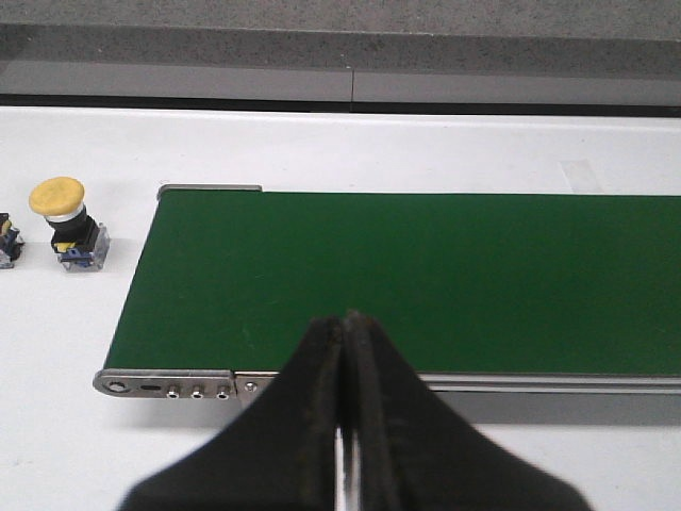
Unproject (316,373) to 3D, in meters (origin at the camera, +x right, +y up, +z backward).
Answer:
(-0.004, -0.024, -0.088)

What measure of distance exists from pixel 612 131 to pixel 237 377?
48.5 cm

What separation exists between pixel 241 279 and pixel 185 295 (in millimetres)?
36

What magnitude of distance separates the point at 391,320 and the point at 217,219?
149mm

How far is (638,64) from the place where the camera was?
0.532m

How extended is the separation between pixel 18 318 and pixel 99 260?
0.232 ft

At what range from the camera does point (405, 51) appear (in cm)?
52.6

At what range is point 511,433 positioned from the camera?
352mm

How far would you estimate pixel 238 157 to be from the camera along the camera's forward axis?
1.747ft

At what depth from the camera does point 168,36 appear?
20.32 inches

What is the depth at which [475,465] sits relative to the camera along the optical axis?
0.062 metres

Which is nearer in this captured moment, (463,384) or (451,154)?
(463,384)

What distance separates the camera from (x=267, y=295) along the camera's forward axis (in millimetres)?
340

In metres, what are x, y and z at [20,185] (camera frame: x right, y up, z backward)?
(-0.303, 0.044, -0.498)

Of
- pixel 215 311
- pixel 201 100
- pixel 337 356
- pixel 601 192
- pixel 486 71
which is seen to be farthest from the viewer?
pixel 201 100

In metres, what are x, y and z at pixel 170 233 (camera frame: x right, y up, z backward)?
(-0.122, -0.001, -0.374)

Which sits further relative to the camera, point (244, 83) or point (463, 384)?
point (244, 83)

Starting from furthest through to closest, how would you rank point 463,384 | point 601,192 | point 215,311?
point 601,192, point 215,311, point 463,384

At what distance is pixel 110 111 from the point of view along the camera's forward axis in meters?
0.577

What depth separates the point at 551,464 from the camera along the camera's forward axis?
339 mm

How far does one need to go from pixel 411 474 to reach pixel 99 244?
1.392ft

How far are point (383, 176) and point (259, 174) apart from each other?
0.123 metres
